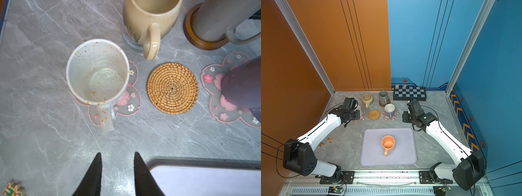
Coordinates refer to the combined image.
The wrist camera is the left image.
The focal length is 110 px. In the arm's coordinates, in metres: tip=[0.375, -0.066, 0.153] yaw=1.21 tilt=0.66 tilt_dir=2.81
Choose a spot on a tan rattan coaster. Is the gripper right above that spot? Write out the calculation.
Tan rattan coaster: pixel (172, 88)
Spot straight below the gripper: (120, 134)
Error right in the image ~ 0.114 m
Error up in the image ~ 0.091 m
Image right, in the arm's axes = (cos(yaw), sin(yaw)) = (cos(1.21), sin(1.21)) = (0.353, 0.936)
Image up, in the arm's axes = (-sin(yaw), cos(yaw)) = (-0.936, 0.353)
Move = error right * image right + error up * image up = 0.114 * (0.353, 0.936) + 0.091 * (-0.936, 0.353) = (-0.045, 0.139) m
Target = tip + move = (0.375, -0.066) + (-0.045, 0.139) = (0.330, 0.073) m
Distance to move = sqrt((-0.045)**2 + 0.139**2) = 0.146 m
Lined up (within 0.02 m)? 0.146 >= 0.02, so no
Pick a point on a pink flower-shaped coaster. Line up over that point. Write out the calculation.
Pink flower-shaped coaster: pixel (132, 103)
Spot straight below the gripper: (120, 134)
Error right in the image ~ 0.027 m
Error up in the image ~ 0.062 m
Image right, in the arm's axes = (cos(yaw), sin(yaw)) = (cos(1.21), sin(1.21)) = (0.353, 0.936)
Image up, in the arm's axes = (-sin(yaw), cos(yaw)) = (-0.936, 0.353)
Move = error right * image right + error up * image up = 0.027 * (0.353, 0.936) + 0.062 * (-0.936, 0.353) = (-0.049, 0.047) m
Target = tip + move = (0.375, -0.066) + (-0.049, 0.047) = (0.326, -0.019) m
Distance to move = sqrt((-0.049)**2 + 0.047**2) = 0.068 m
Already lined up (within 0.02 m)? 0.068 >= 0.02, so no
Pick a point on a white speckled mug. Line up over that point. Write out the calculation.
White speckled mug: pixel (97, 73)
Spot straight below the gripper: (120, 134)
Error right in the image ~ -0.050 m
Error up in the image ~ 0.126 m
Image right, in the arm's axes = (cos(yaw), sin(yaw)) = (cos(1.21), sin(1.21)) = (0.353, 0.936)
Image up, in the arm's axes = (-sin(yaw), cos(yaw)) = (-0.936, 0.353)
Move = error right * image right + error up * image up = -0.050 * (0.353, 0.936) + 0.126 * (-0.936, 0.353) = (-0.136, -0.002) m
Target = tip + move = (0.375, -0.066) + (-0.136, -0.002) = (0.239, -0.068) m
Distance to move = sqrt((-0.136)**2 + (-0.002)**2) = 0.136 m
Already lined up (within 0.02 m)? 0.136 >= 0.02, so no
